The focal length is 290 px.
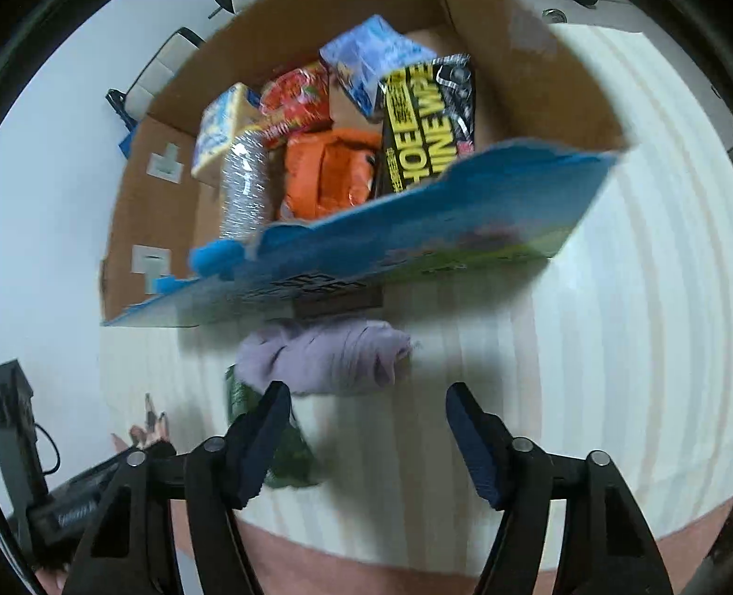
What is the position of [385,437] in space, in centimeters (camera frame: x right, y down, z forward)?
(1.5, 10.3, 19.7)

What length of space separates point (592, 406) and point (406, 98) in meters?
0.23

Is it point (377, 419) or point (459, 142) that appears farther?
point (377, 419)

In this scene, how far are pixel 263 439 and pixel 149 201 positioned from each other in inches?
12.17

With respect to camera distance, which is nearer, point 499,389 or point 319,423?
point 499,389

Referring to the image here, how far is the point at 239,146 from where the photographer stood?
0.20m

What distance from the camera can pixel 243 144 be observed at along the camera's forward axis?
201 millimetres

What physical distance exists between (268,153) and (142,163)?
0.607 feet

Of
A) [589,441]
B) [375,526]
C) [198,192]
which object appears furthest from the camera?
[198,192]

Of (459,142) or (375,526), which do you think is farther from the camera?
(375,526)

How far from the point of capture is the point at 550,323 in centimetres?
15.7

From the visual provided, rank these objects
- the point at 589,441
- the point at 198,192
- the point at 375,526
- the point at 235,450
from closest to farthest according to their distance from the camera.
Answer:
the point at 235,450 < the point at 589,441 < the point at 375,526 < the point at 198,192

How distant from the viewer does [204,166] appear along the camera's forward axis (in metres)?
0.22

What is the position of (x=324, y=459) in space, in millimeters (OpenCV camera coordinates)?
(-36, 139, 218)

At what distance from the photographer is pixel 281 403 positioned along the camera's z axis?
0.342 feet

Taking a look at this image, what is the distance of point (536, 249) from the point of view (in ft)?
0.45

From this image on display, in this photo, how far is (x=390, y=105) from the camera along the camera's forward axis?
0.15 meters

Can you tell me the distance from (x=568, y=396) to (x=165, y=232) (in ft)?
1.31

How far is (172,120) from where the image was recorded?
0.25 m

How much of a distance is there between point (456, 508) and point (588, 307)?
0.17 m

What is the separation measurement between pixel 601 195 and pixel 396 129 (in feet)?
0.48

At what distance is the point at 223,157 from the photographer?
21.4 centimetres

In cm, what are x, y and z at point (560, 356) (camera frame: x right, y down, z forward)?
(12.3, 3.6, 15.1)
